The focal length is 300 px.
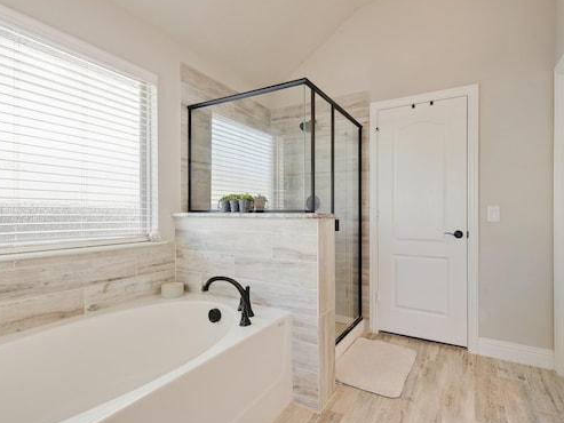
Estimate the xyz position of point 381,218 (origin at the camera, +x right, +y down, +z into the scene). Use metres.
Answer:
(0.91, 0.07, 2.70)

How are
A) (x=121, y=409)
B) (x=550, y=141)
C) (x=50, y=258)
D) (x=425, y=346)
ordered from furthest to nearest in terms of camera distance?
(x=425, y=346)
(x=550, y=141)
(x=50, y=258)
(x=121, y=409)

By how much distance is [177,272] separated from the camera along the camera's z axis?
2287 mm

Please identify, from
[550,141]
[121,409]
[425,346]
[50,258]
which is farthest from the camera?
[425,346]

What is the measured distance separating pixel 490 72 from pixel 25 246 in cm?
322

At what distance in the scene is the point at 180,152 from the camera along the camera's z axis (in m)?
2.35

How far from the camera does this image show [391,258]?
8.73 ft

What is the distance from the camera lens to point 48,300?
5.36 ft

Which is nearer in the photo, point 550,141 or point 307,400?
point 307,400

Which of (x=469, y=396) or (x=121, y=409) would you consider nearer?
(x=121, y=409)

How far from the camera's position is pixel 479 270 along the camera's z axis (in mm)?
2294

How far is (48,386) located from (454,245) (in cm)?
270

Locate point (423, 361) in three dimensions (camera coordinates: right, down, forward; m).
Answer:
(1.06, 1.12, 2.18)

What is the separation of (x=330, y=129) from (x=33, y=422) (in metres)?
2.30

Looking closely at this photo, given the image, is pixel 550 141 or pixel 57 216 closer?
pixel 57 216

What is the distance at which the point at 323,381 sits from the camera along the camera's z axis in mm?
1722

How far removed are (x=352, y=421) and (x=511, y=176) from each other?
2.02 meters

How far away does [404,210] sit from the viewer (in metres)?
2.59

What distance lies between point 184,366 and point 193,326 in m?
0.74

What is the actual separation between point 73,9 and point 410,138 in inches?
96.4

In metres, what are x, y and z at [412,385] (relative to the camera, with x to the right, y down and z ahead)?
(0.84, 1.12, 1.89)

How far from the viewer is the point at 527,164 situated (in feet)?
6.97

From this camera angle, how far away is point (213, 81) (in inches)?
102
